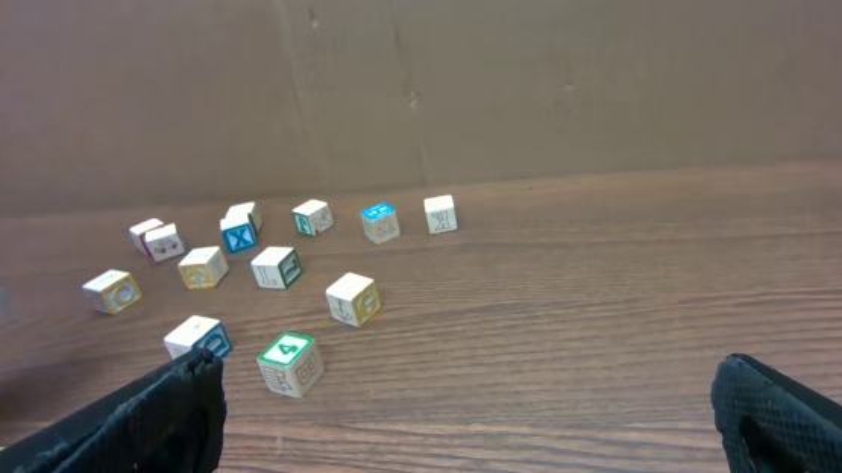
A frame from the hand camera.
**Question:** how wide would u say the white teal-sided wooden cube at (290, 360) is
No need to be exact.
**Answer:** Approximately 5 cm

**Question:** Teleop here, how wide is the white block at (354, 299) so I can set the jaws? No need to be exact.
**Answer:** Approximately 5 cm

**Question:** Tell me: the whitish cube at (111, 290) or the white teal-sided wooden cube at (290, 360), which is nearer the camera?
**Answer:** The white teal-sided wooden cube

